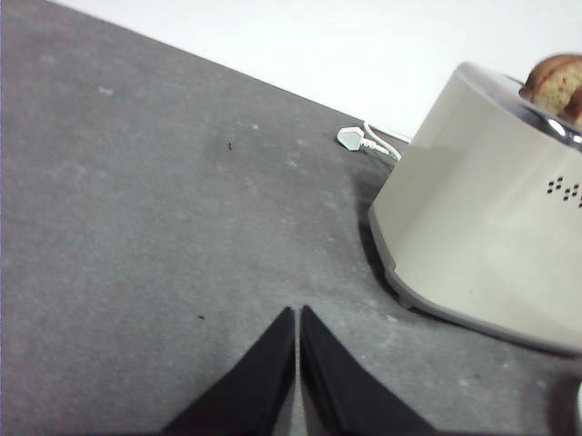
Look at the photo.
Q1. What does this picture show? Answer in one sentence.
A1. It shows a dark tabletop with a cream-coloured container on the right, something brown and rounded at its top, and a white plug behind it.

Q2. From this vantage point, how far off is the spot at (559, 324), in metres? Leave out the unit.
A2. 0.352

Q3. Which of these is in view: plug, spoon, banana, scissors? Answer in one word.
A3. Plug

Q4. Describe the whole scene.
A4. A dark grey surface fills most of the view, with a pale wall or background behind it. On the right stands a cream-coloured container with small holes in its side and something brown and rounded at its top, and a white plug with a cord lies near the far edge. A dark, blurry shape pokes in at the bottom.

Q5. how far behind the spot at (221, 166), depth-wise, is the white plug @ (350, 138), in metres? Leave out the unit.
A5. 0.187

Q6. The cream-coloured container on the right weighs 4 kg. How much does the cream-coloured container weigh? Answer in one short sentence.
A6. It weighs 4 kg.

